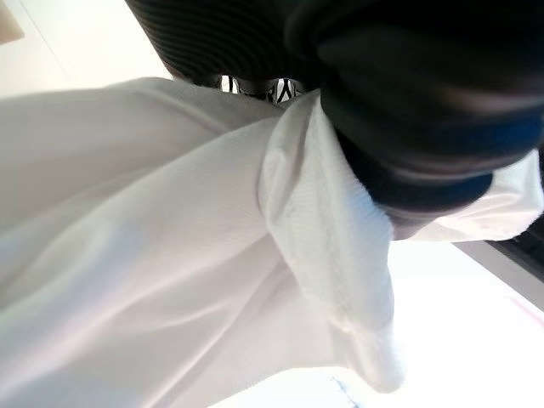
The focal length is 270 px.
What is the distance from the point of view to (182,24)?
64mm

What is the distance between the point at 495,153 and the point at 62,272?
138 mm

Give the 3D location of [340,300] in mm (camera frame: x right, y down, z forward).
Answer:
(18, 24, 81)

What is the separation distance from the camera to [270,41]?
65mm

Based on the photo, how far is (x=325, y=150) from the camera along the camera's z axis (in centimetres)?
7.0

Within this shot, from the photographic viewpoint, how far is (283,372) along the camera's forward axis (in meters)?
0.12

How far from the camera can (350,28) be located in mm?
48

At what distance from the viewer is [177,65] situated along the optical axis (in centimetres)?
8.1

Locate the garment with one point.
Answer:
(170, 255)

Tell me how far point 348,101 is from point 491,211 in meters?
0.08

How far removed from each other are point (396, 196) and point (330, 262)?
0.03m

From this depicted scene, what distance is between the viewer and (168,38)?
7.0cm

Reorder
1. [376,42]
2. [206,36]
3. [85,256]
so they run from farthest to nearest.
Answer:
[85,256] → [206,36] → [376,42]

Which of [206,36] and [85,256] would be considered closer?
[206,36]

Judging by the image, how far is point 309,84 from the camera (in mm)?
80

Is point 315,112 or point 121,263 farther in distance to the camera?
point 121,263

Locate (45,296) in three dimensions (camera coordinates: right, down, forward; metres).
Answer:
(-0.088, 0.028, 0.098)

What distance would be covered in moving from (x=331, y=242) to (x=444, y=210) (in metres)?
0.03
